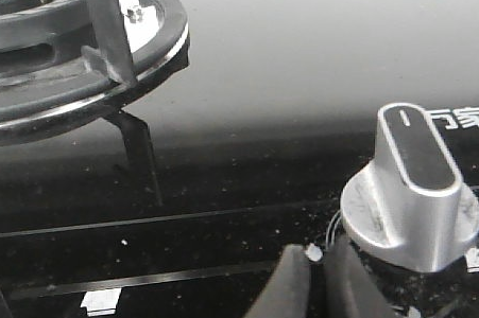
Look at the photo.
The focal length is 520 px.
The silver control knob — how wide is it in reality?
38 millimetres
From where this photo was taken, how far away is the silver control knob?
134 millimetres
